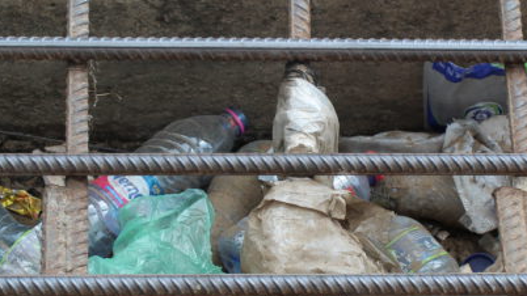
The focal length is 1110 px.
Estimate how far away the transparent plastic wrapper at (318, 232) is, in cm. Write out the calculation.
Opposite edges: (240, 269), (381, 269)
Physical size ≈ 29.7 cm
Size in pixels = 381 − 240 = 141 px
Distance from the camera = focal length × physical size / size in pixels = 1110 × 29.7 / 141 = 233.8 cm
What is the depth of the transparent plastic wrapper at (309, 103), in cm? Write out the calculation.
Opposite edges: (304, 63), (304, 153)
Physical size ≈ 17.6 cm
Size in pixels = 153 − 63 = 90 px
Distance from the camera = focal length × physical size / size in pixels = 1110 × 17.6 / 90 = 217.1 cm
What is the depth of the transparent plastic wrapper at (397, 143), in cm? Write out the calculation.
Opposite edges: (339, 141), (443, 141)
Physical size ≈ 26.4 cm
Size in pixels = 443 − 339 = 104 px
Distance from the camera = focal length × physical size / size in pixels = 1110 × 26.4 / 104 = 281.8 cm
